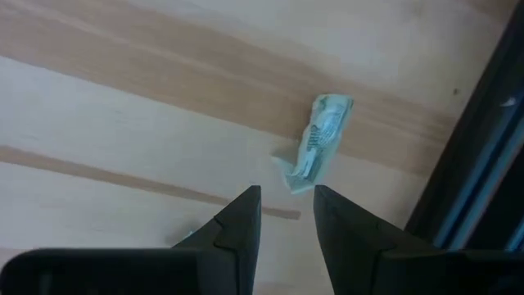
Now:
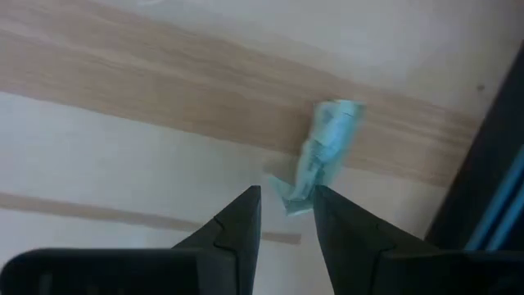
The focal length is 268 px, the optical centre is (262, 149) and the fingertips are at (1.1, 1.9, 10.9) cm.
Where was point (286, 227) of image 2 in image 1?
[288, 204]
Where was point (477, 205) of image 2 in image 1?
[452, 192]
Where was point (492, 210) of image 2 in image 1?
[464, 197]
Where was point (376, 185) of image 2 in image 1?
[366, 171]
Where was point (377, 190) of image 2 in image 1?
[367, 176]
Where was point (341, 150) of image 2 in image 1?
[336, 137]
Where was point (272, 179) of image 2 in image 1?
[276, 160]
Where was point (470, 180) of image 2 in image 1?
[446, 171]
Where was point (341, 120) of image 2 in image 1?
[335, 110]
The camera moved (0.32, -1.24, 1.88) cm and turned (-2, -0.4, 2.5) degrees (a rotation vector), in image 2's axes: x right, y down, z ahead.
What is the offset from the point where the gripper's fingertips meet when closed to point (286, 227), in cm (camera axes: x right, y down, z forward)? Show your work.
Same point in image 1: (288, 204)
Lens distortion: small
Without the rotation = (288, 204) rotated by (2, 0.4, -2.5) degrees = (292, 193)
Parallax in y = 193 - 227 = -34 px
Pixels from centre = 193 - 149 = 44 px
Depth = (focal length * move down - pixels from centre * move ahead) / parallax = (268 * (-1.24) - 44 * 1.88) / (-34) = (-332.32 - 82.72) / (-34) = -415.04 / (-34) = 12.2 cm
Right of the camera = (x - centre x) * depth / focal length = (286 - 262) * 12.2 / 268 = 1.1 cm
Down from the camera = (y - centre y) * depth / focal length = (227 - 149) * 12.2 / 268 = 3.6 cm
From the fingertips = (right, down, depth) - fingertips = (1.1, 3.6, 12.2) - (1.1, 1.9, 10.9) = (0.0, 1.7, 1.3) cm
Would the fingertips close on that exact spot? no
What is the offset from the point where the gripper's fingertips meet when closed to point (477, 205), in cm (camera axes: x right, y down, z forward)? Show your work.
Same point in image 1: (452, 192)
Lens distortion: small
Without the rotation = (452, 192) rotated by (2, 0.4, -2.5) degrees = (455, 174)
Parallax in y = 174 - 205 = -31 px
Pixels from centre = 174 - 149 = 25 px
Depth = (focal length * move down - pixels from centre * move ahead) / parallax = (268 * (-1.24) - 25 * 1.88) / (-31) = (-332.32 - 47) / (-31) = -379.32 / (-31) = 12.2 cm
Right of the camera = (x - centre x) * depth / focal length = (477 - 262) * 12.2 / 268 = 9.8 cm
Down from the camera = (y - centre y) * depth / focal length = (205 - 149) * 12.2 / 268 = 2.5 cm
From the fingertips = (right, down, depth) - fingertips = (9.8, 2.5, 12.2) - (1.1, 1.9, 10.9) = (8.7, 0.6, 1.3) cm
Would the fingertips close on that exact spot? no
